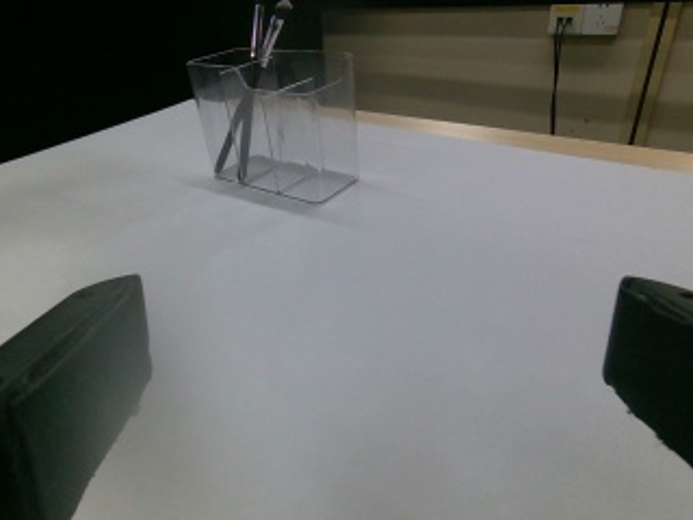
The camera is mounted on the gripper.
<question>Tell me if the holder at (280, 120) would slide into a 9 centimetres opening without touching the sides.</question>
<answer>no</answer>
